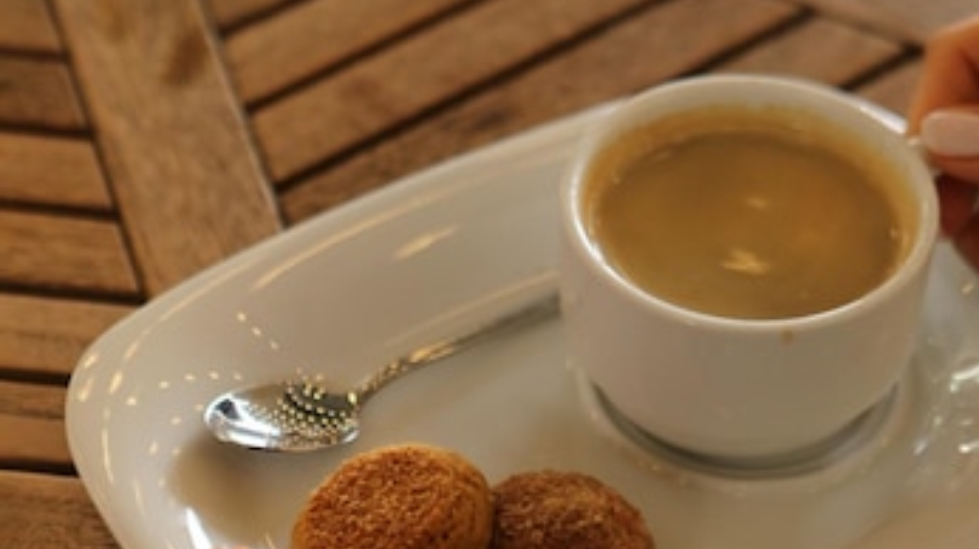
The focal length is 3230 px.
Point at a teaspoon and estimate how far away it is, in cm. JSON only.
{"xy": [340, 408], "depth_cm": 77.5}
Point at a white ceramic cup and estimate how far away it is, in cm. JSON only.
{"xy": [742, 352], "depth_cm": 73.2}
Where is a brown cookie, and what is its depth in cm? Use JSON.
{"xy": [389, 533], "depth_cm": 71.7}
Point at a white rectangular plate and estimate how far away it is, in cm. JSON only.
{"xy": [536, 414], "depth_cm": 78.3}
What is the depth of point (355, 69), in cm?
89.3
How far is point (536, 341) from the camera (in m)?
0.80
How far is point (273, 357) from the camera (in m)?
0.78
